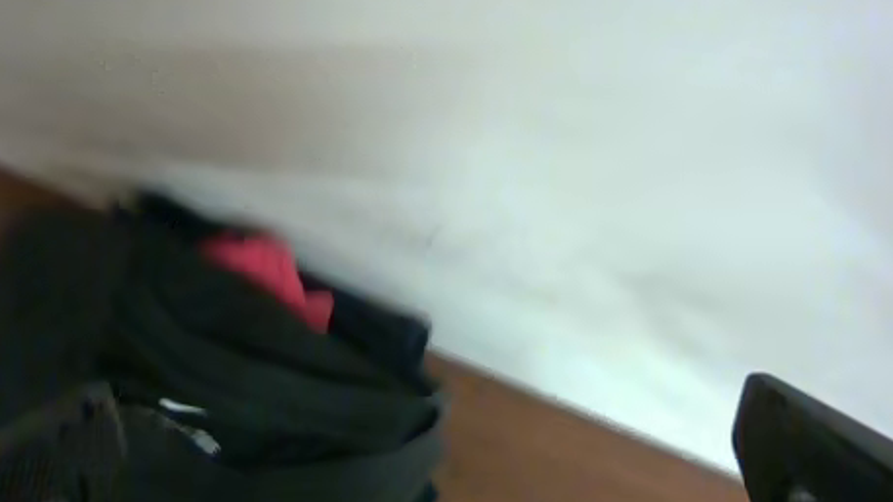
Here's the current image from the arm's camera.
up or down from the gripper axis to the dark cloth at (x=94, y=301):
Down.
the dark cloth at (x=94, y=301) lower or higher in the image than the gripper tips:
Higher.
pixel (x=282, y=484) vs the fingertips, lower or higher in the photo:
Lower.
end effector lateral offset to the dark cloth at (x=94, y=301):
Left by 0.17m.
